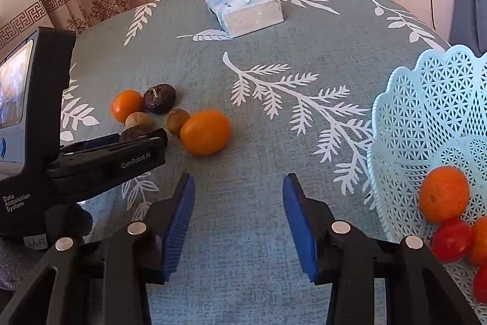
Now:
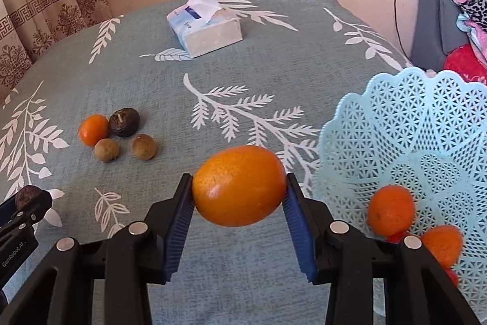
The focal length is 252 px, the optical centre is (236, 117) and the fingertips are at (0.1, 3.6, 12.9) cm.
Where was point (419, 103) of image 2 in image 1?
[467, 84]
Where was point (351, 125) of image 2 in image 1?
[402, 101]
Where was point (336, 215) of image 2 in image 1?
[390, 195]
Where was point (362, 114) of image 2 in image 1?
[413, 91]
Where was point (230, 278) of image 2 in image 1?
[267, 266]
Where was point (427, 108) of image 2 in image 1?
[475, 90]
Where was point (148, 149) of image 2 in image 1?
[183, 124]
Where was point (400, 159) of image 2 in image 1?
[450, 142]
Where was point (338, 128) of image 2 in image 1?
[390, 102]
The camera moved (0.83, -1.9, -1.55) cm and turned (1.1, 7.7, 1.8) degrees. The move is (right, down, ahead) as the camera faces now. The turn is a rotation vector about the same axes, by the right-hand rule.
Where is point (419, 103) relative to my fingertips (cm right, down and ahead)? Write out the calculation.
Same point in image 1: (467, 84)
Lens distortion: too large to triangulate
Depth ≈ 19.4 cm
Right of the camera ≈ 17.5 cm
Down from the camera ≈ -1.4 cm
From the fingertips = (right, down, depth) - fingertips = (17.5, -1.4, 19.4) - (0.1, 3.6, 12.9) = (17.4, -5.0, 6.5) cm
Would the fingertips close on that exact spot? no
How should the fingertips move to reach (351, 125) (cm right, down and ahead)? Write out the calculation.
Same point in image 1: (402, 101)
Lens distortion: too large to triangulate
Depth ≈ 19.3 cm
Right of the camera ≈ 9.5 cm
Down from the camera ≈ 0.6 cm
From the fingertips = (right, down, depth) - fingertips = (9.5, 0.6, 19.3) - (0.1, 3.6, 12.9) = (9.4, -3.0, 6.4) cm
Would the fingertips close on that exact spot? no
